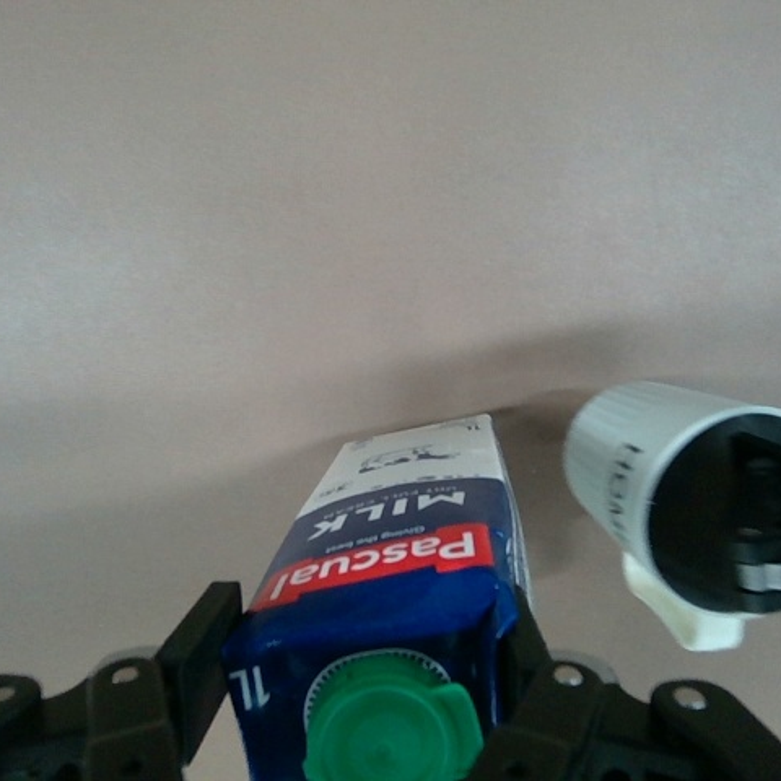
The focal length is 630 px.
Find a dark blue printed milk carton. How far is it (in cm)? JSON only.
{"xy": [360, 654], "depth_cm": 12.3}
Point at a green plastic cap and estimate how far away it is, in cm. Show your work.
Pixel: (386, 719)
Edges: (309, 717), (475, 717)
Apparent size = 475 - 309 = 166 px
Physical size ≈ 3.1 cm
Distance from the camera = focal length · physical size / apparent size = 630 · 3.1 / 166 = 11.8 cm
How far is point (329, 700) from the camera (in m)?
0.119
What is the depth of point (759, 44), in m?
0.333
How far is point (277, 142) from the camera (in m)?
0.334
